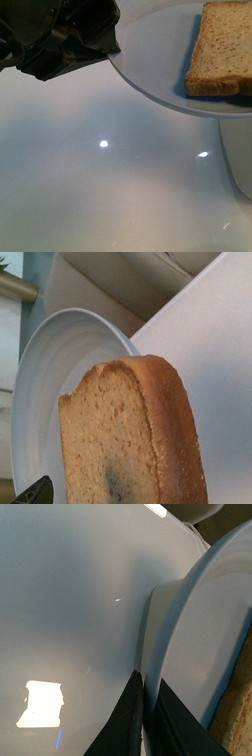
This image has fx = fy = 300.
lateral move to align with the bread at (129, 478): left 16mm
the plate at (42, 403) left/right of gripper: left
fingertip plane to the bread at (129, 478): 13mm
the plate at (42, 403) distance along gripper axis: 166mm
